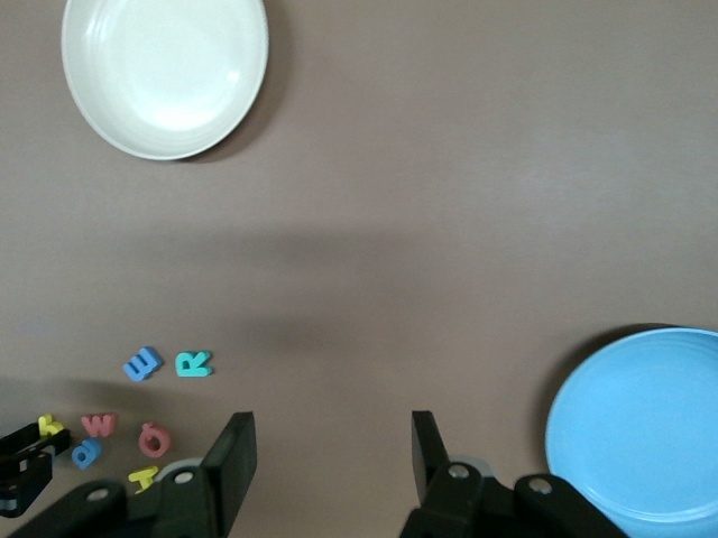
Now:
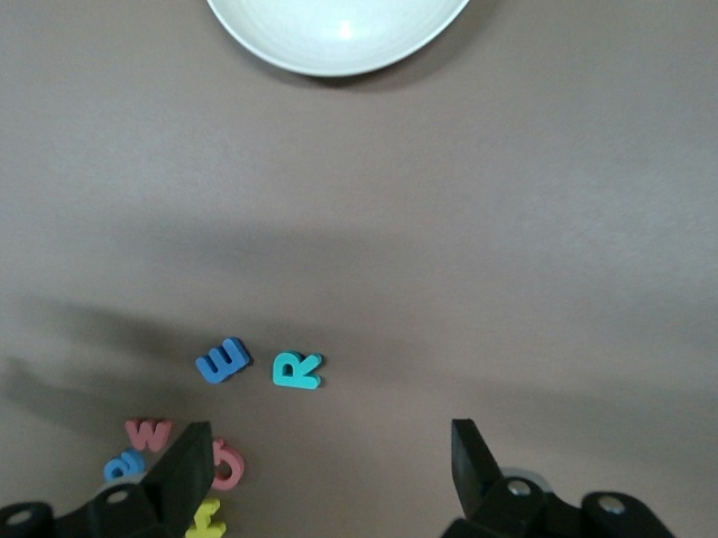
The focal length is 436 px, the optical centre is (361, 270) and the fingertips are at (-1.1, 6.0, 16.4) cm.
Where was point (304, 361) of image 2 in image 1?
[196, 356]
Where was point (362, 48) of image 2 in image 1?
[202, 133]
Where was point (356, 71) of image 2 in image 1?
[200, 150]
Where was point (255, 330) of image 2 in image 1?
[158, 339]
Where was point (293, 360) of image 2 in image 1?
[188, 357]
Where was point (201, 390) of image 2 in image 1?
[130, 387]
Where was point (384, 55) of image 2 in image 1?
[215, 137]
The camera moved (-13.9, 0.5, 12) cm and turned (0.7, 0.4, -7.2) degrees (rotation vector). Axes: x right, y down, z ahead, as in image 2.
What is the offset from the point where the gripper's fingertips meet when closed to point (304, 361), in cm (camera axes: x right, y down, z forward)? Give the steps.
In image 1: (196, 356)
Lens distortion: small
Without the rotation = (196, 356) rotated by (-0.7, -0.4, 7.2) degrees = (182, 340)
Shift in x = 182 - 304 = -122 px
Pixels from centre = 182 - 361 = -179 px
Depth = (focal length * move right - pixels from centre * move ahead) / shift = (436 * (-13.9) - (-179) * 12) / (-122) = (-6060.4 - (-2148)) / (-122) = -3912.4 / (-122) = 32.1 cm
Right of the camera = (x - centre x) * depth / focal length = (304 - 361) * 32.1 / 436 = -4.2 cm
Down from the camera = (y - centre y) * depth / focal length = (361 - 270) * 32.1 / 436 = 6.7 cm
From the fingertips = (right, down, depth) - fingertips = (-4.2, 6.7, 32.1) - (-1.1, 6.0, 16.4) = (-3.1, 0.7, 15.7) cm
Is that point where the fingertips would close? no
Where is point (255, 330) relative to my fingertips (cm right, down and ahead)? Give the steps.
In image 1: (158, 339)
Lens distortion: small
Without the rotation = (158, 339) rotated by (-0.7, -0.4, 7.2) degrees = (147, 318)
Shift in x = 147 - 255 = -108 px
Pixels from centre = 147 - 361 = -214 px
Depth = (focal length * move right - pixels from centre * move ahead) / shift = (436 * (-13.9) - (-214) * 12) / (-108) = (-6060.4 - (-2568)) / (-108) = -3492.4 / (-108) = 32.3 cm
Right of the camera = (x - centre x) * depth / focal length = (255 - 361) * 32.3 / 436 = -7.9 cm
Down from the camera = (y - centre y) * depth / focal length = (330 - 270) * 32.3 / 436 = 4.4 cm
From the fingertips = (right, down, depth) - fingertips = (-7.9, 4.4, 32.3) - (-1.1, 6.0, 16.4) = (-6.8, -1.6, 15.9) cm
Is that point where the fingertips would close? no
